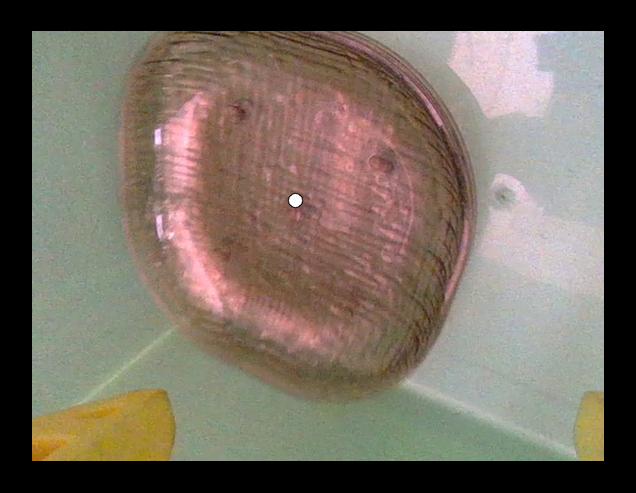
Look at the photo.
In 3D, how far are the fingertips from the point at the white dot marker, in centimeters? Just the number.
11
